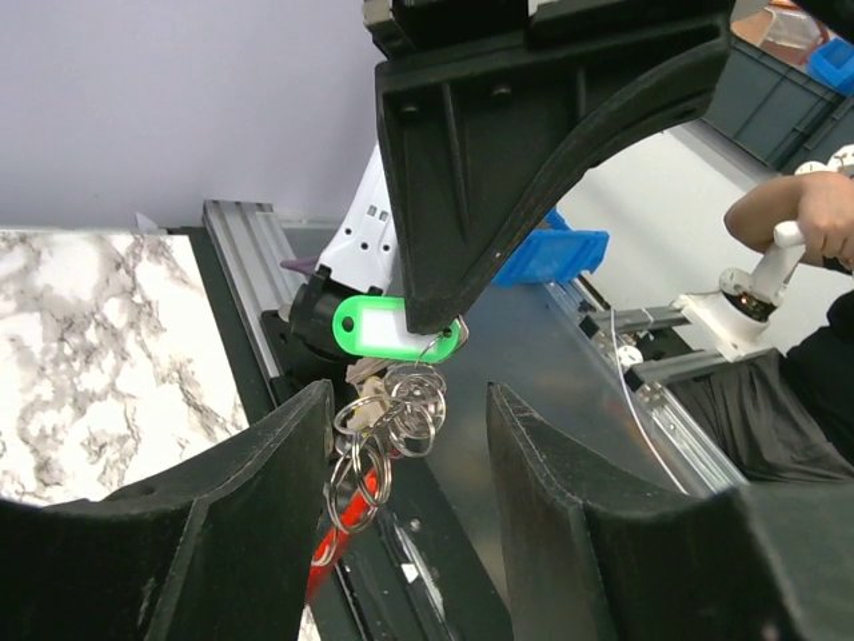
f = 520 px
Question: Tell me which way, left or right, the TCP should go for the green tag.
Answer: left

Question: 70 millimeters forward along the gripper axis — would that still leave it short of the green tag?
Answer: no

